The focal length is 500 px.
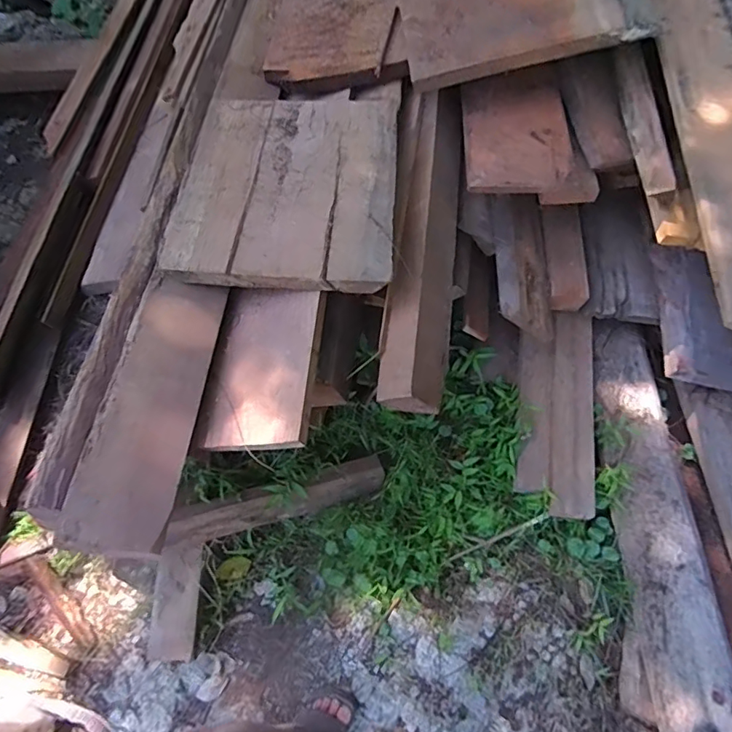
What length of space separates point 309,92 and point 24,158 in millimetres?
1229

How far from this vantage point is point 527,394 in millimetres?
1432

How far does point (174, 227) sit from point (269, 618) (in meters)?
0.924

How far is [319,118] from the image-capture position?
121.5 centimetres

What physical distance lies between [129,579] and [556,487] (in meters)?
1.090

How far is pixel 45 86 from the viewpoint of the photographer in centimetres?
204.7

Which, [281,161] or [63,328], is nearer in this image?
[281,161]

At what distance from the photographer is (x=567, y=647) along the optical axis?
1.178 meters

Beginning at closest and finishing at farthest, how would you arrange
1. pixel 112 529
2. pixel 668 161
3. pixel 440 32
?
pixel 112 529 < pixel 668 161 < pixel 440 32

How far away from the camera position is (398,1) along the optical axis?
1.372 metres

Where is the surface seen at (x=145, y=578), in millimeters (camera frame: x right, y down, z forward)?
(-546, 524, 1239)

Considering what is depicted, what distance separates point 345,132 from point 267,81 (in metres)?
0.381

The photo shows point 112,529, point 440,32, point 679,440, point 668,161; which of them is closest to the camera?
point 112,529

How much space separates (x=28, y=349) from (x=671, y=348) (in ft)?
5.797

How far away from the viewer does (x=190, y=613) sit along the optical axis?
1.126 meters

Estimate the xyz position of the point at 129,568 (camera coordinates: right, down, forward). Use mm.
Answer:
(-593, 507, 1256)

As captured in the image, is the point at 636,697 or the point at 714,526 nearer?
the point at 636,697

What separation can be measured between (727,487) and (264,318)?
4.029 ft

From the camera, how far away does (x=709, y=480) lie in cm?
130.6

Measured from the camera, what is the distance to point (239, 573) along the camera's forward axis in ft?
4.042

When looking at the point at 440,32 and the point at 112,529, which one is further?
the point at 440,32

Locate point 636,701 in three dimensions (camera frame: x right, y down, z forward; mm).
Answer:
(596, 739, 1106)

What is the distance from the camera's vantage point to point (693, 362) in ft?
4.177
